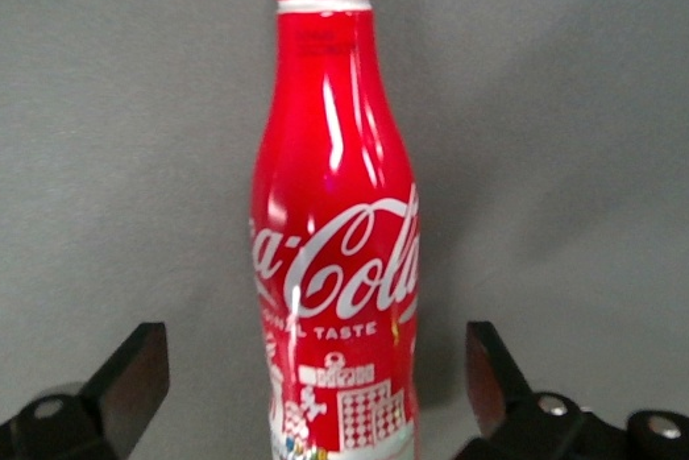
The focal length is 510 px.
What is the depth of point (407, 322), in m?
0.146
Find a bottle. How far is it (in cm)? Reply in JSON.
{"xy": [335, 219], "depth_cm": 12.8}
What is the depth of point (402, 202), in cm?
13.5
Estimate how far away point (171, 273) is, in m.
0.182
